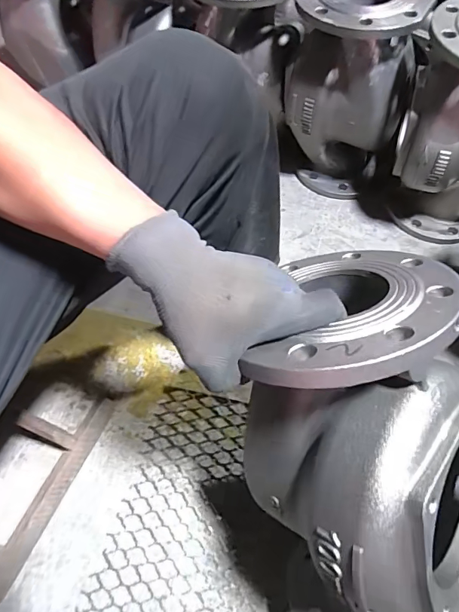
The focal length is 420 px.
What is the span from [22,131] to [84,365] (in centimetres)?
52.8

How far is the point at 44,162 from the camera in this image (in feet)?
0.950

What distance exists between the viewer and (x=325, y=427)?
1.189 feet

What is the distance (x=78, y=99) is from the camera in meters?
0.330

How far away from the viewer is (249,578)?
1.981ft

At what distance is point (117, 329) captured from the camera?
78.1 cm

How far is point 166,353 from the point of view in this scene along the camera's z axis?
2.469 ft

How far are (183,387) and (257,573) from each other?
0.267 meters

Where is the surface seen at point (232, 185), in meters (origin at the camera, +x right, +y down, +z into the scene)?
(0.004, -0.118, 0.397)

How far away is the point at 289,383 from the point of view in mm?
297

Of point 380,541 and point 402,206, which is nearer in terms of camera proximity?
point 380,541

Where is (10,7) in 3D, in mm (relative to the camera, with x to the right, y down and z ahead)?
(-409, -562, 770)

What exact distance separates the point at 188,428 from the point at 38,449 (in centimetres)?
22.8

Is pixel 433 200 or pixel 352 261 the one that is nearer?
pixel 352 261

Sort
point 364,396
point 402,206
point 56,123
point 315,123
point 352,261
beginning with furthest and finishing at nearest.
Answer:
point 402,206 → point 315,123 → point 352,261 → point 364,396 → point 56,123

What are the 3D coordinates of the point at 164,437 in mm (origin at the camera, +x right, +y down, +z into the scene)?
(-93, 193, 694)

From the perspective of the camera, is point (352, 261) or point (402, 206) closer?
point (352, 261)

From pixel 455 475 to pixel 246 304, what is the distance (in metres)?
0.310

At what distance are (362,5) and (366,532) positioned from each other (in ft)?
2.103

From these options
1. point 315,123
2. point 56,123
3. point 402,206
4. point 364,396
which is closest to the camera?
point 56,123

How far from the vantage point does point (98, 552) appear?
0.645 meters

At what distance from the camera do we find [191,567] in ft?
2.042

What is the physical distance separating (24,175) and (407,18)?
55.3 centimetres
